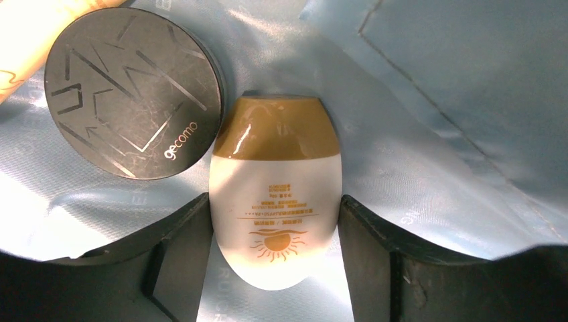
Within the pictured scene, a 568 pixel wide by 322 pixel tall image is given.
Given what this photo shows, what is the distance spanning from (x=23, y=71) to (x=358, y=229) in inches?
5.02

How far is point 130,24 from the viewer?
98 millimetres

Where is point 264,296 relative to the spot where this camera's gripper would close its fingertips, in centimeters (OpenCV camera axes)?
(-0.6, 5.5, 1.0)

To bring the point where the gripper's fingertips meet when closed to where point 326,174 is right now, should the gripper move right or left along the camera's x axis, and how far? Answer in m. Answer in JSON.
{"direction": "right", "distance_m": 0.022}

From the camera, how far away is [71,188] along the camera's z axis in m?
0.13

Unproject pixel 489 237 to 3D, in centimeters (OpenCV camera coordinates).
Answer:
(10.6, 3.7, 14.6)

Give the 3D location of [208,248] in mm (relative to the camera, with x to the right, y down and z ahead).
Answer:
(-25, 30, 102)

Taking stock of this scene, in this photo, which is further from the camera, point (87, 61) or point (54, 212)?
point (54, 212)

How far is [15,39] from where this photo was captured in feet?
0.31

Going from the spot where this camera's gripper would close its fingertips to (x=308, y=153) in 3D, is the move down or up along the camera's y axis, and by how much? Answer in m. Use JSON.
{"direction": "up", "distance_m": 0.022}

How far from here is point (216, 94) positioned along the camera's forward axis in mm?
106

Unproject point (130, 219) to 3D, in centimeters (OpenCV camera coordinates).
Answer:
(-7.1, 2.6, 13.6)

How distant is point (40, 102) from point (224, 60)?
0.08 metres

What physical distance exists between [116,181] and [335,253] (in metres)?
0.10

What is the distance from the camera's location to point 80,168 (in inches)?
4.98

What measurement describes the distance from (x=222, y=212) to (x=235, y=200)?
0.01m

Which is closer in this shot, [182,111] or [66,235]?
[182,111]

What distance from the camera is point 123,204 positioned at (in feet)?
0.44

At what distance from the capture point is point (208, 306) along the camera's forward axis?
10.3 centimetres

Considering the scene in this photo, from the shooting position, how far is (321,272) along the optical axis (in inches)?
6.24

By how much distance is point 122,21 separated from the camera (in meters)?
0.10

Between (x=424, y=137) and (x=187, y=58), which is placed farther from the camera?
(x=424, y=137)

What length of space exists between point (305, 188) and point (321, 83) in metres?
0.04

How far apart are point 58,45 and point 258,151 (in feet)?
0.25

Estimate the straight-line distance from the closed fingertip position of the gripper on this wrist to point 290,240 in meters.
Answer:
0.03
